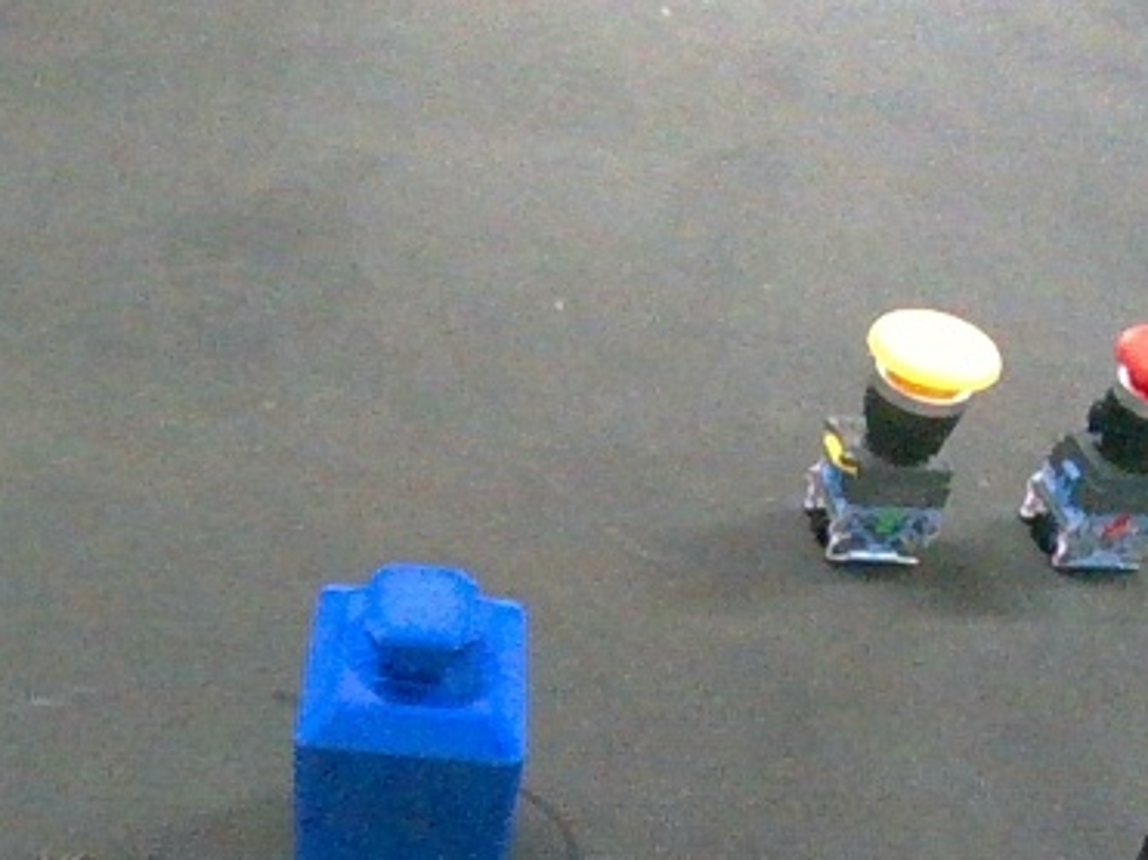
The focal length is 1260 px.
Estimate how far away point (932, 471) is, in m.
0.390
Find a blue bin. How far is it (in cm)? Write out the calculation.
Position in the image: (413, 703)
Endpoints: (294, 746), (523, 758)
Apparent size = sqrt((523 - 294)^2 + (758 - 746)^2) = 229 px
True size ≈ 4.5 cm
Distance = focal length * true size / apparent size = 1260 * 4.5 / 229 = 24.8 cm
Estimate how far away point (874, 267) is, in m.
0.593
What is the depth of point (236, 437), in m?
0.432
